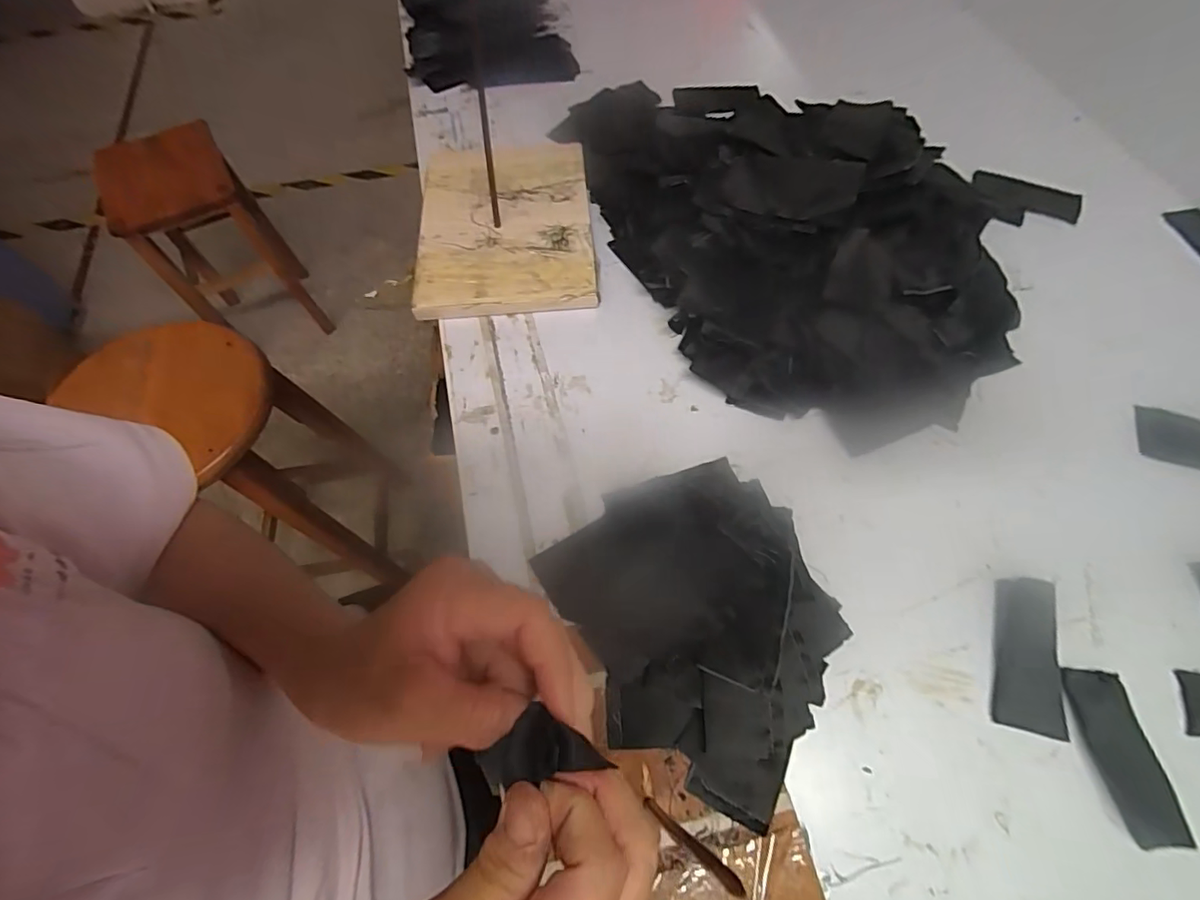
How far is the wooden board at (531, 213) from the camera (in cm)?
59.7
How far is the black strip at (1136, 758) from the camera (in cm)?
34.0
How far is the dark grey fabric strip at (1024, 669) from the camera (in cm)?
37.4
